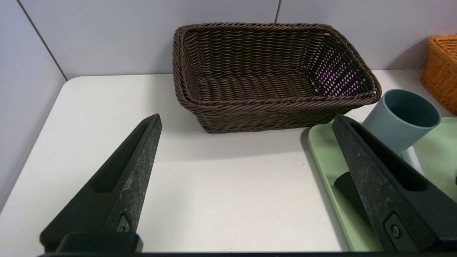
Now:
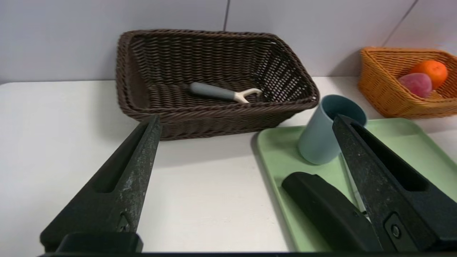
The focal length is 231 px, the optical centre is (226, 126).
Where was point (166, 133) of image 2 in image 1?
[218, 126]
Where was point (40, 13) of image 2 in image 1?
[107, 13]
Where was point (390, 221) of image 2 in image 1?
on the gripper
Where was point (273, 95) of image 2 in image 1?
[325, 89]
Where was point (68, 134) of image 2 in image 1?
[128, 123]
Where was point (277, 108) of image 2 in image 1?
[334, 103]
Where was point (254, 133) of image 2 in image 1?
[304, 129]
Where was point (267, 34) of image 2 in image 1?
[321, 25]
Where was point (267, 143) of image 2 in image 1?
[318, 139]
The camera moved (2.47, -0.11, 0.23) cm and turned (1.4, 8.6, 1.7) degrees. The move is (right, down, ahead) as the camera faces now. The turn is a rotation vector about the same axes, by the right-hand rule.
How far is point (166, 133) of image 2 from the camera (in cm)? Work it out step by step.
Match in image 1: (218, 126)
Lens distortion: small
Without the rotation = (218, 126) rotated by (-1.4, -8.6, -1.7) degrees = (183, 132)
Parallax in x = 183 - 166 = 17 px
Pixels from centre = 183 - 226 = -43 px
Depth = (focal length * move right - pixels from centre * move ahead) / parallax = (231 * 2.47 - (-43) * 0.23) / 17 = (570.57 - (-9.89)) / 17 = 580.46 / 17 = 34.1 cm
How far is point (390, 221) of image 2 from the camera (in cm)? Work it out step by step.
Match in image 1: it moves with the camera, so can't triangulate
Depth ~ 7.7 cm
